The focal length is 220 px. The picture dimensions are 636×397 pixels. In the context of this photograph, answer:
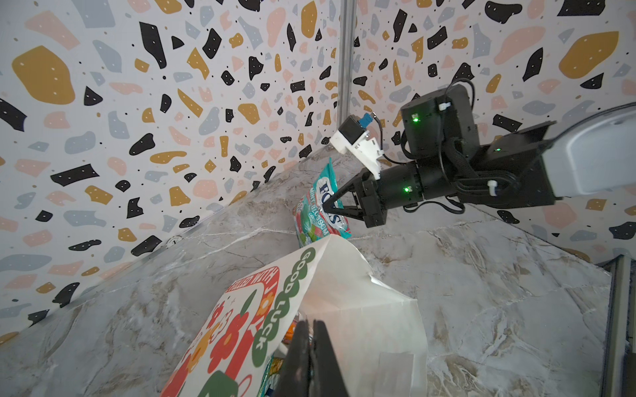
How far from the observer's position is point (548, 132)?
21.5 centimetres

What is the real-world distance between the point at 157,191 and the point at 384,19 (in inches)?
26.04

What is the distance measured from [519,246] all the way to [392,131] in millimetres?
422

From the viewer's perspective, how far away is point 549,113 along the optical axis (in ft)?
1.44

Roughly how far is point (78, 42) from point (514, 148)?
0.56 metres

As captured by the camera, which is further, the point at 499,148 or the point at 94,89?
the point at 94,89

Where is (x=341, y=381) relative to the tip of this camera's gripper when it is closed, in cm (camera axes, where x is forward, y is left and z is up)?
(-3.1, -0.9, 0.5)

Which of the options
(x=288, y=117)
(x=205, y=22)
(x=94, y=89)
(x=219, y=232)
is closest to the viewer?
(x=94, y=89)

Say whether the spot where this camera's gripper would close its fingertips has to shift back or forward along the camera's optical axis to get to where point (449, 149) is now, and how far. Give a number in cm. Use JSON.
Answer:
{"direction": "forward", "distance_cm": 16.2}

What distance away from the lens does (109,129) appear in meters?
0.38

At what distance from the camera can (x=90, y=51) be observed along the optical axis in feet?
1.07

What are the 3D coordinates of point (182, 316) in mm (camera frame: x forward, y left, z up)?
(410, 242, -182)

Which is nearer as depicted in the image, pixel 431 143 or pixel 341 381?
pixel 341 381

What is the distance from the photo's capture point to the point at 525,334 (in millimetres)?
369

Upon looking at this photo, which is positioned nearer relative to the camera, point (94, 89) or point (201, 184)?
point (94, 89)

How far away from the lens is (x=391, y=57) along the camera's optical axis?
589 mm

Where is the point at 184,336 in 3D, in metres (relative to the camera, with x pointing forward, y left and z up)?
(0.386, 0.225, -0.205)

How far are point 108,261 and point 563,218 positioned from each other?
3.277 ft

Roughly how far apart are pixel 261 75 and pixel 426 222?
50.9 centimetres

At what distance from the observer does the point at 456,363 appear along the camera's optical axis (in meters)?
0.35

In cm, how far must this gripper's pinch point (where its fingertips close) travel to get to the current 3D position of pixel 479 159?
27.2

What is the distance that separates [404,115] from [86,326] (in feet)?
2.04

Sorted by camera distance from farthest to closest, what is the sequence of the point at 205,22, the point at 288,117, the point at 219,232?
the point at 288,117 > the point at 219,232 > the point at 205,22

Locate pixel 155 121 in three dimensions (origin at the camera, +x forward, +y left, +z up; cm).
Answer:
(41.9, 29.9, 15.7)

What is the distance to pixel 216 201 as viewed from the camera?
0.60m

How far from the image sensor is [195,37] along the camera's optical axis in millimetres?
403

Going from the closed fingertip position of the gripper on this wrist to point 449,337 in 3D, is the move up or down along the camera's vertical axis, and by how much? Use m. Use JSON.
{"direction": "down", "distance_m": 0.148}
